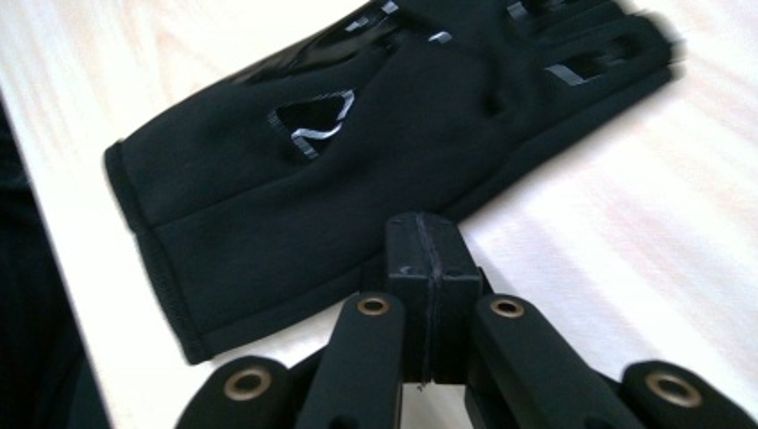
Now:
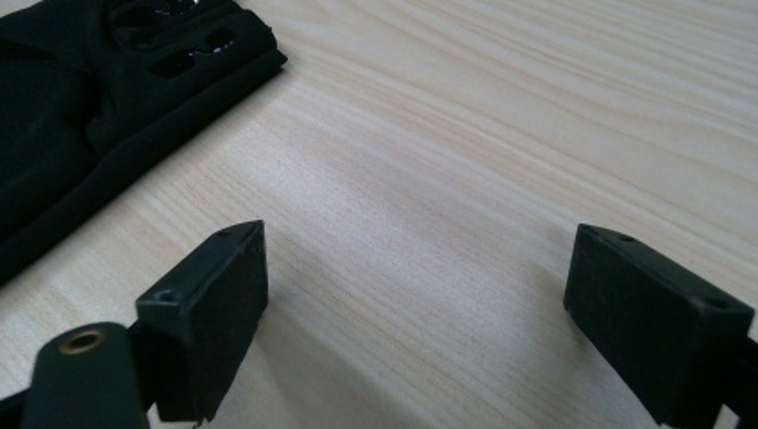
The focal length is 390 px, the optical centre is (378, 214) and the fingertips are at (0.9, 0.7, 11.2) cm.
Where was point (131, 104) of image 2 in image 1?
[538, 100]
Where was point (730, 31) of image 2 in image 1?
out of view
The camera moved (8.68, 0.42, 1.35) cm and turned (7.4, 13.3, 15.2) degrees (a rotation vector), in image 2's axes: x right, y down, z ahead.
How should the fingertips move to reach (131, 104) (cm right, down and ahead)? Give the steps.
Match in image 1: (538, 100)
Lens distortion: small
With the camera's turn undone = (538, 100) rotated by (-7.4, -13.3, -15.2) degrees = (412, 134)
Parallax in x = 412 − 131 = 281 px
Pixels from centre = 412 − 378 = 34 px
Depth = (focal length × move right − pixels from centre × move ahead) ÷ parallax = (390 × 8.68 − 34 × 1.35) ÷ 281 = (3385.2 − 45.9) ÷ 281 = 3339.3 ÷ 281 = 11.9 cm
Right of the camera = (x − centre x) × depth ÷ focal length = (131 − 378) × 11.9 ÷ 390 = -7.5 cm
Down from the camera = (y − centre y) × depth ÷ focal length = (104 − 214) × 11.9 ÷ 390 = -3.4 cm
From the fingertips = (right, down, depth) − fingertips = (-7.5, -3.4, 11.9) − (0.9, 0.7, 11.2) = (-8.4, -4.1, 0.7) cm
Between the fingers? no
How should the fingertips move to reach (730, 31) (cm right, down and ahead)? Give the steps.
Match in image 1: out of view, so can't triangulate
Estimated depth ≈ 15.7 cm
Right of the camera = (x − centre x) × depth ÷ focal length = (730 − 378) × 15.7 ÷ 390 = 14.2 cm
Down from the camera = (y − centre y) × depth ÷ focal length = (31 − 214) × 15.7 ÷ 390 = -7.4 cm
From the fingertips = (right, down, depth) − fingertips = (14.2, -7.4, 15.7) − (0.9, 0.7, 11.2) = (13.3, -8.1, 4.5) cm
Between the fingers? no
